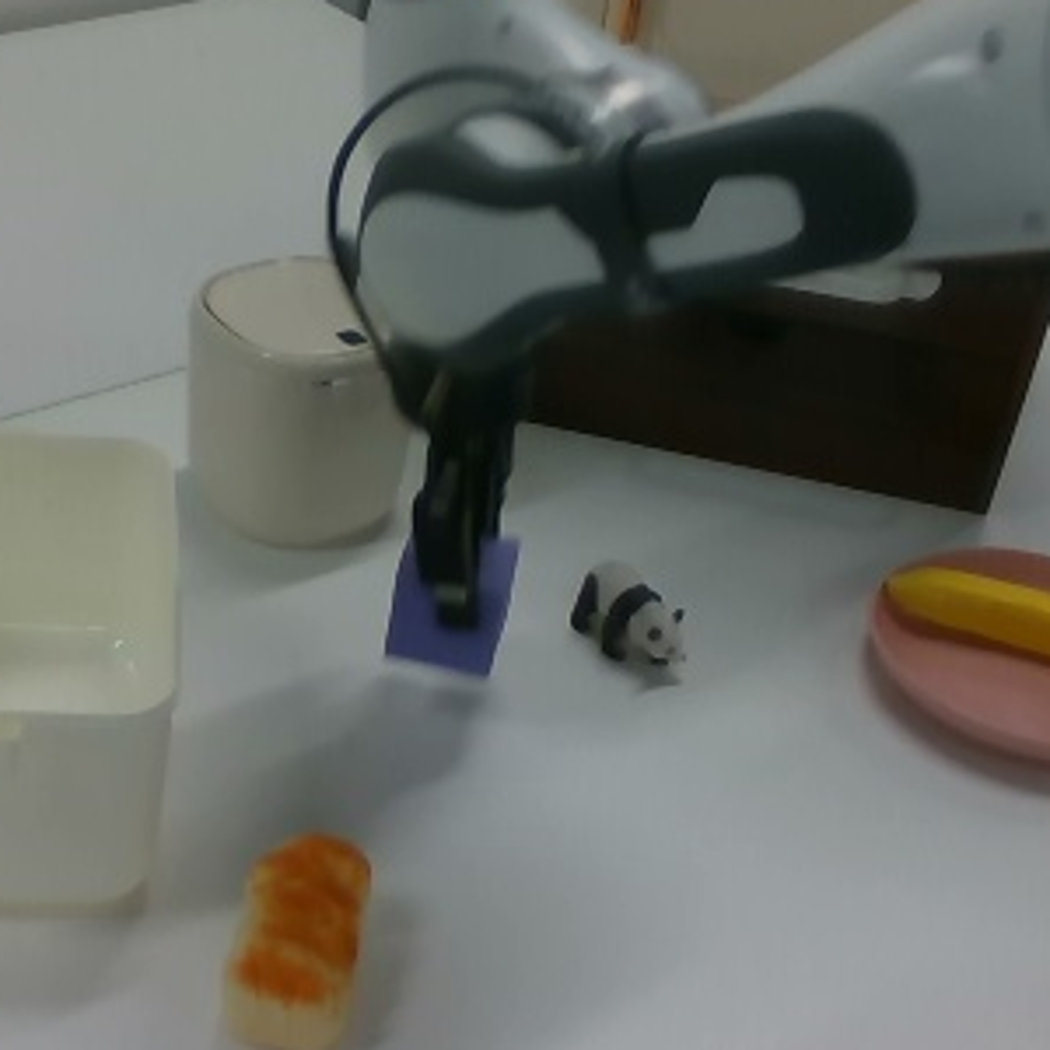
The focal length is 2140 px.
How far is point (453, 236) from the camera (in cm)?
85.4
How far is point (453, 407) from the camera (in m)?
1.050
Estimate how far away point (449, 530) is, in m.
1.055
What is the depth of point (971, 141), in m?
0.733
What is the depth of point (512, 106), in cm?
89.9
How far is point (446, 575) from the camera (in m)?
1.088
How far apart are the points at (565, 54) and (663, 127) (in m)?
0.055
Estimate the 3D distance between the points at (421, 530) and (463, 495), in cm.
3.3
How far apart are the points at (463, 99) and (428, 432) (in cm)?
18.3
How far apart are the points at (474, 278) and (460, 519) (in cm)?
21.9
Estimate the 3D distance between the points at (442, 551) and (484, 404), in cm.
7.8
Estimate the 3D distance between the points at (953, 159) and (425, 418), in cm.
37.2
